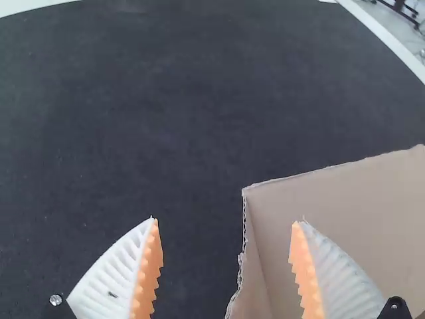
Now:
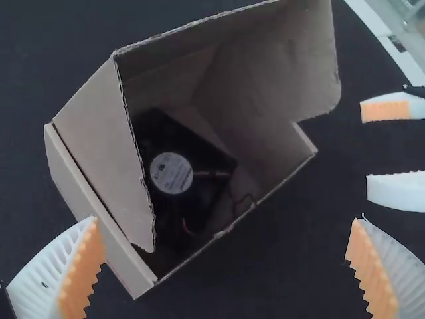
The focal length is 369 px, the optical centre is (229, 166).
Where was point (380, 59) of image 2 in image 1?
out of view
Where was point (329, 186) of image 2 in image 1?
out of view
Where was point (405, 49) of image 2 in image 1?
out of view
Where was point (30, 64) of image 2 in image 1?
[197, 290]
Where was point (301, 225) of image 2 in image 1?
out of view
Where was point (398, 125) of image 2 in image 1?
out of view
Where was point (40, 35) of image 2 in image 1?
[203, 243]
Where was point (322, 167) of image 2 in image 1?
out of view
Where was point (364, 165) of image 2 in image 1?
out of view
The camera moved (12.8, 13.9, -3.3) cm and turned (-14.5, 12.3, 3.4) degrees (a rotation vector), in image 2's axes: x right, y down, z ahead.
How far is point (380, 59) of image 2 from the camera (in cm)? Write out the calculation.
Same point in image 1: out of view, so can't triangulate
Estimated depth ~ 59.0 cm
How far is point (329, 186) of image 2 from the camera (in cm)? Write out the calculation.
Same point in image 1: out of view, so can't triangulate
Estimated depth ~ 40.7 cm
